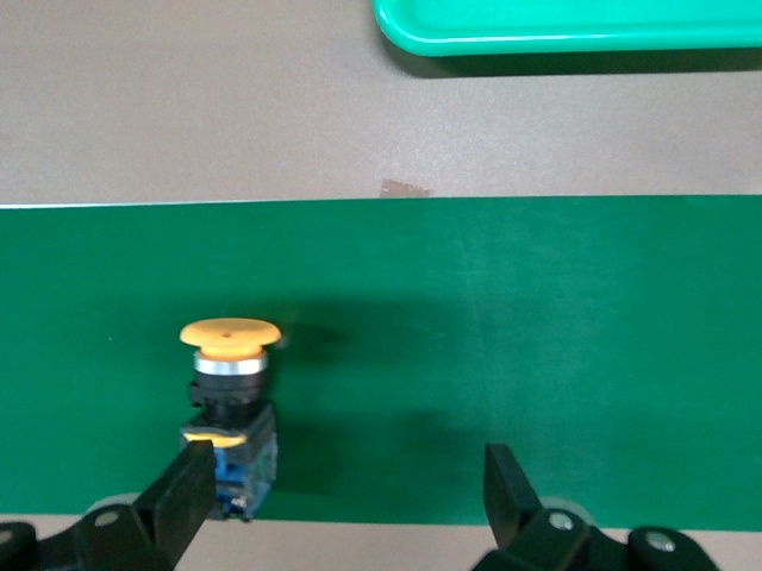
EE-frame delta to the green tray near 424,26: Right 1 inch, up 7 inches, forward 4 inches
